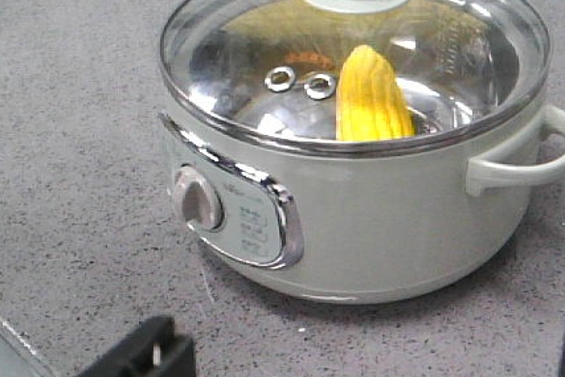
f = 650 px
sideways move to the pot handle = right 6.1 centimeters
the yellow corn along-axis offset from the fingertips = 27.5 centimeters
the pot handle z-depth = 33.7 centimeters
